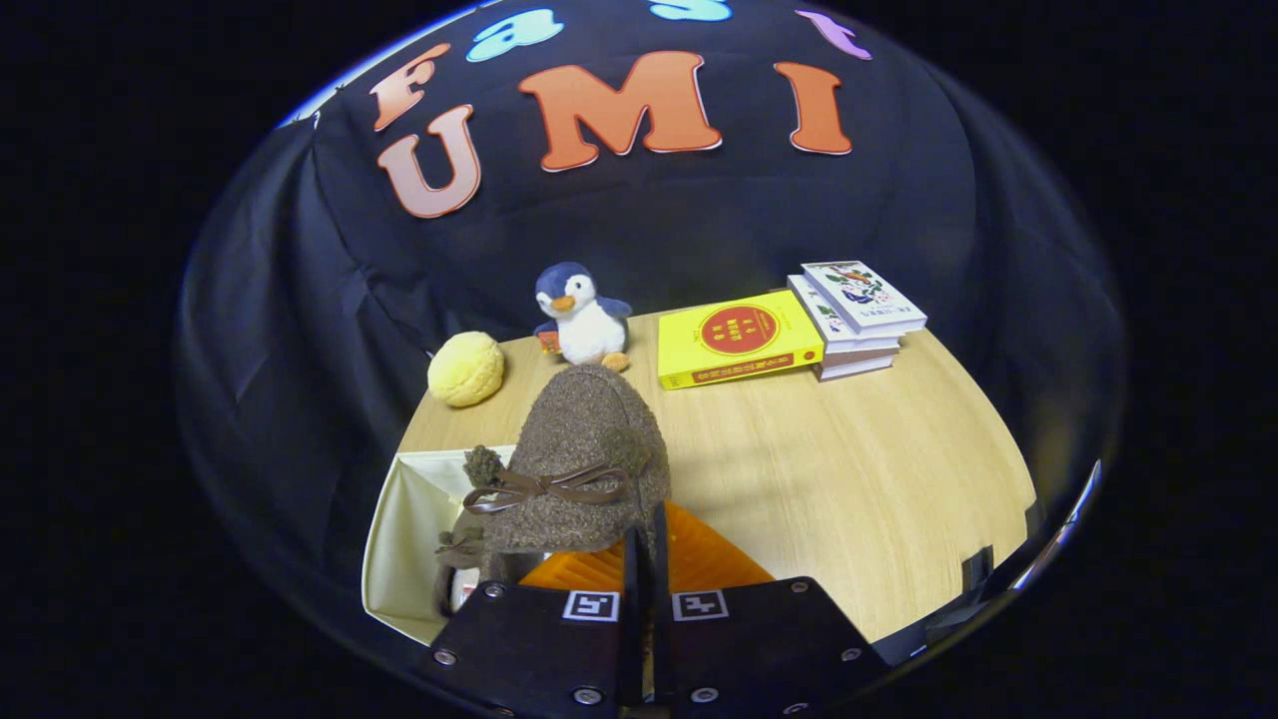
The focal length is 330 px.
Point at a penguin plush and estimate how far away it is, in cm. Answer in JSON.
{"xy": [582, 317], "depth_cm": 52.2}
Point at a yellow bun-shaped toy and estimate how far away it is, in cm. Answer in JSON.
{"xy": [466, 368], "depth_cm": 52.1}
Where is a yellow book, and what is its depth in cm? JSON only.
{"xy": [738, 342], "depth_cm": 49.9}
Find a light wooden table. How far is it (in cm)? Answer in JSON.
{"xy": [799, 459], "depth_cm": 38.2}
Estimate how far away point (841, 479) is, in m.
0.345
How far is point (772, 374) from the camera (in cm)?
49.8
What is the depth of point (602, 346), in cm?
54.3
